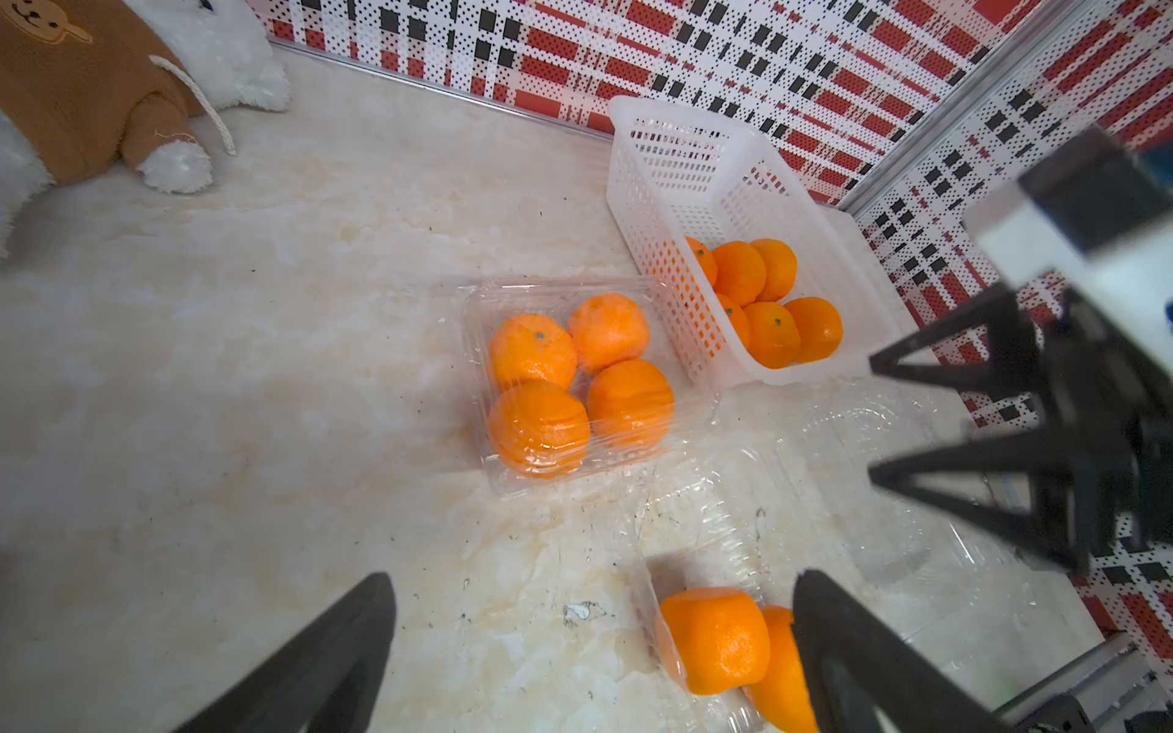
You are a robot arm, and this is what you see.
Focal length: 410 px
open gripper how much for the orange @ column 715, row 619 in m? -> 0.062 meters
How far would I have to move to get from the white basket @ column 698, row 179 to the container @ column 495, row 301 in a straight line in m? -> 0.372 meters
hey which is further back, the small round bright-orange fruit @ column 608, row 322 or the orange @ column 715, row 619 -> the small round bright-orange fruit
